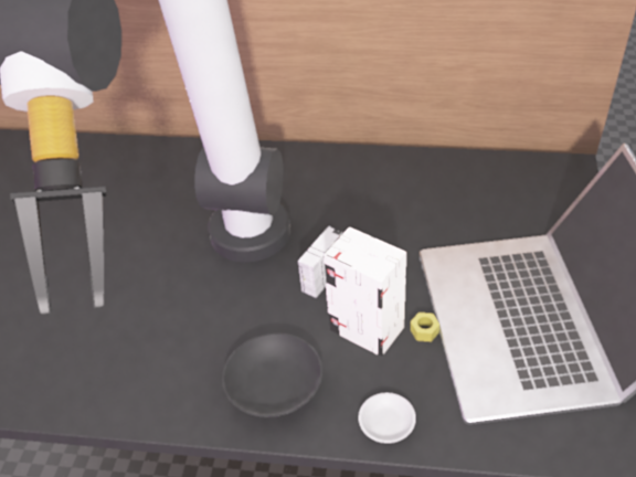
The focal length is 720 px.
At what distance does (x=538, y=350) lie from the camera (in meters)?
1.064

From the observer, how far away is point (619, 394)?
99.9 centimetres

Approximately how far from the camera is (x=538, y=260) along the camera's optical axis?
1192 mm

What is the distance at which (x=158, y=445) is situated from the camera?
1018 millimetres

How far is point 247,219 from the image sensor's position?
121.6 centimetres

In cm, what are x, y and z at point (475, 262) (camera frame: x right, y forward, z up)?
(26.3, 119.9, -4.0)

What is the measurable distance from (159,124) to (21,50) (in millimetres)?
851

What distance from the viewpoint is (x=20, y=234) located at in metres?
1.338

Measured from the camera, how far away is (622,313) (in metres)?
1.029

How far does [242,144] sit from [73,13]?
43.2cm

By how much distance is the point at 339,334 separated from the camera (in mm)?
1124

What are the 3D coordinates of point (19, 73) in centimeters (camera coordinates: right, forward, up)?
(-28.1, 69.6, 15.5)

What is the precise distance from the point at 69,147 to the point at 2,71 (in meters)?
0.093

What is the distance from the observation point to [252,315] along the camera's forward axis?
3.827 ft

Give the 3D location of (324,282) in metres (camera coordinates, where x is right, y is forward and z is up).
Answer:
(0.010, 1.188, -0.072)
